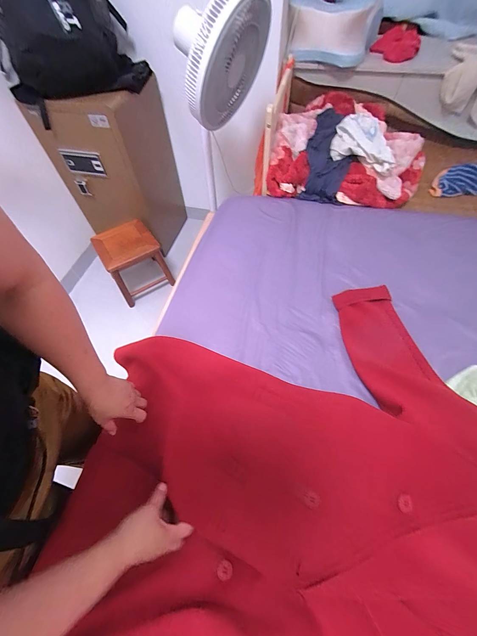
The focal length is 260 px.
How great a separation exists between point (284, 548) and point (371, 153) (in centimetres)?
99.7

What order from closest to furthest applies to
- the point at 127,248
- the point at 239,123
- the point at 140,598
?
the point at 140,598 < the point at 239,123 < the point at 127,248

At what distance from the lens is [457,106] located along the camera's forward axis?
900 millimetres

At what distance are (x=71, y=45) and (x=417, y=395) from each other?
130.7cm

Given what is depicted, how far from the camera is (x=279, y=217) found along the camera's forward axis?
822 millimetres

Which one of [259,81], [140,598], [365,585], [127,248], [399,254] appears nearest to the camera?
[365,585]

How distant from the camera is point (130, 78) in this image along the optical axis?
86.1cm

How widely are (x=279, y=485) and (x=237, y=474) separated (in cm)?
7.7

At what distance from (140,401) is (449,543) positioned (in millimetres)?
521

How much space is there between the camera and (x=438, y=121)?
0.95 meters

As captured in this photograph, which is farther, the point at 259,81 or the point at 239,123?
the point at 239,123

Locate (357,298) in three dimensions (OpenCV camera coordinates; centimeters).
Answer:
(29.0, -4.7, 63.1)

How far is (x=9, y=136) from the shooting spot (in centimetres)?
99.3

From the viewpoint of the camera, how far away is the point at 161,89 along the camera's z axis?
100.9cm

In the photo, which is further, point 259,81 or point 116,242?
point 116,242

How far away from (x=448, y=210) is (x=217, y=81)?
804 mm

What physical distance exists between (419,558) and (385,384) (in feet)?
0.82

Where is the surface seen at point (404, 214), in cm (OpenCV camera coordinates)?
(51.5, -32.2, 80.1)

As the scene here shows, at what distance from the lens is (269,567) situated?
0.37 m

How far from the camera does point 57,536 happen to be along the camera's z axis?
0.42 meters

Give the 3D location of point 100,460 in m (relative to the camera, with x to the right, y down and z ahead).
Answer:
(-0.274, 0.282, 0.512)

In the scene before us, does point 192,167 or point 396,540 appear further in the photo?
point 192,167

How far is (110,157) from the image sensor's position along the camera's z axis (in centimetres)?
100.8
